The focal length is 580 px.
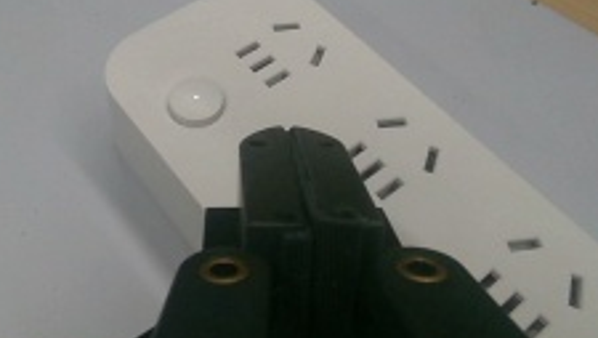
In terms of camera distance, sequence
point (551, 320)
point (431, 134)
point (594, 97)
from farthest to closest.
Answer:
point (594, 97) → point (431, 134) → point (551, 320)

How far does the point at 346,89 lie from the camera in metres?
0.159

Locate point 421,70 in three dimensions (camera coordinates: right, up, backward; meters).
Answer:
(0.042, 0.035, -0.210)

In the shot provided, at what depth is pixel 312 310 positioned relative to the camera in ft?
0.254

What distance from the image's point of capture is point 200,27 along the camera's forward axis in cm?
16.4

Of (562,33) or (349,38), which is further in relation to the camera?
(562,33)

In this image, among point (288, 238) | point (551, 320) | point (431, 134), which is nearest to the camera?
point (288, 238)

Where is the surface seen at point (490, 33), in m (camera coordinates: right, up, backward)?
(0.070, 0.051, -0.223)

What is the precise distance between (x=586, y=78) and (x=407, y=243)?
0.121 m

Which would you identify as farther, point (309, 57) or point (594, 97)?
point (594, 97)

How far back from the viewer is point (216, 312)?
0.063 metres

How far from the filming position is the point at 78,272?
0.511 feet

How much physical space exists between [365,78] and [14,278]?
11.1cm

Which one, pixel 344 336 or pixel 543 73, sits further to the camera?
pixel 543 73

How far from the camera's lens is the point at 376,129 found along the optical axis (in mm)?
153

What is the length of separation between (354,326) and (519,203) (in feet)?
0.272

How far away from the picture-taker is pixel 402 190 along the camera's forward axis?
14.4cm

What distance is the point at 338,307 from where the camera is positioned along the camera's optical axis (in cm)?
7.8

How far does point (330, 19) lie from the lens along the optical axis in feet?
0.563

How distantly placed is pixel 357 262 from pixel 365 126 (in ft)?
0.262

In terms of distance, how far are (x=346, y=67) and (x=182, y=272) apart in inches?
4.14

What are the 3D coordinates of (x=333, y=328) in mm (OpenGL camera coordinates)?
(4, -21, -78)
